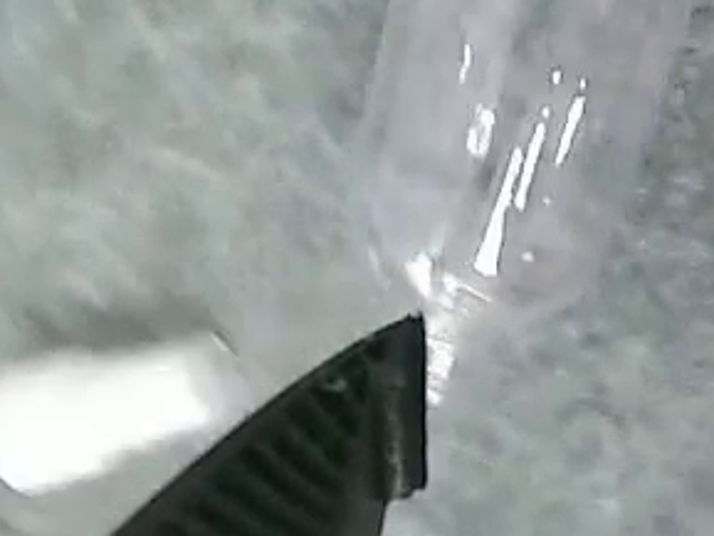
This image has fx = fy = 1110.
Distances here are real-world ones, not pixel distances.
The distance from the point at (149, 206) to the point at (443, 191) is 5.4 cm.
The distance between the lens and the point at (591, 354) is 20.0 cm.
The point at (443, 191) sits 19.5 cm from the camera.
